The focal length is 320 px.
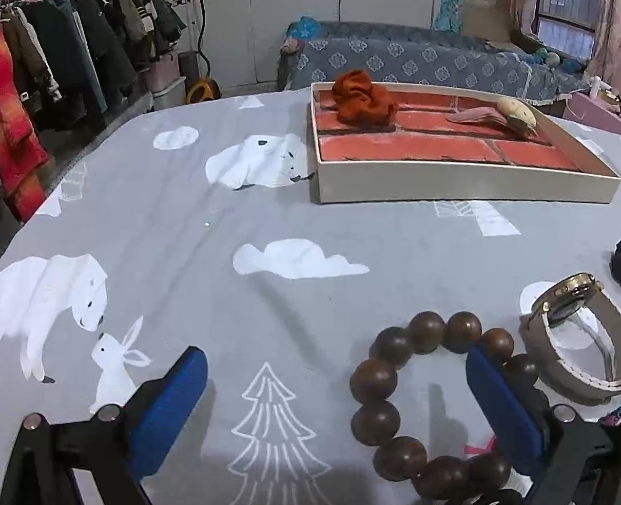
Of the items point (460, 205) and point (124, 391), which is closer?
point (124, 391)

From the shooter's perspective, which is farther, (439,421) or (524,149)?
(524,149)

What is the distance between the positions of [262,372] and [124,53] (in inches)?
73.07

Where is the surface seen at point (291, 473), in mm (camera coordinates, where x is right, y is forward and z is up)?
(-10, 109, -93)

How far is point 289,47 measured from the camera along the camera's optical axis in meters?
2.082

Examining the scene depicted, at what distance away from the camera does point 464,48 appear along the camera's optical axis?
2.404m

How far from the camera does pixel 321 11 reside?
8.619 feet

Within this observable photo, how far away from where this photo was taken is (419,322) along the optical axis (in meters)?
0.146

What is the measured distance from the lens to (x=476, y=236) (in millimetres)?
207

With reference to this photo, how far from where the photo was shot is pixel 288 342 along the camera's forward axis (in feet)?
0.515

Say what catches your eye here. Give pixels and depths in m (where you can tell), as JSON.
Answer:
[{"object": "red-lined tray", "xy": [458, 187], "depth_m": 0.229}, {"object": "plush hair clip", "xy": [514, 115], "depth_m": 0.326}, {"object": "beige-strap watch", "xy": [586, 333], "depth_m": 0.137}, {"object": "brown bead bracelet", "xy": [386, 379]}, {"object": "clothes rack", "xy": [26, 56]}, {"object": "bed", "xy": [411, 56], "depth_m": 1.282}]

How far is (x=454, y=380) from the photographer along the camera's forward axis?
134mm

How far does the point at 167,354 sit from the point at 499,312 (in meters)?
0.189

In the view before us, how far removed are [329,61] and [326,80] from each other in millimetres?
102

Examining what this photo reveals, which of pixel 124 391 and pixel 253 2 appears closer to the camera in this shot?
pixel 124 391

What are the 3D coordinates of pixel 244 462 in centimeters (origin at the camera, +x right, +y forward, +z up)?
(-3.1, 11.3, -9.0)

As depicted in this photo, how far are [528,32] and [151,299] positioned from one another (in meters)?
3.957

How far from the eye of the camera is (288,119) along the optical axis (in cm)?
36.4
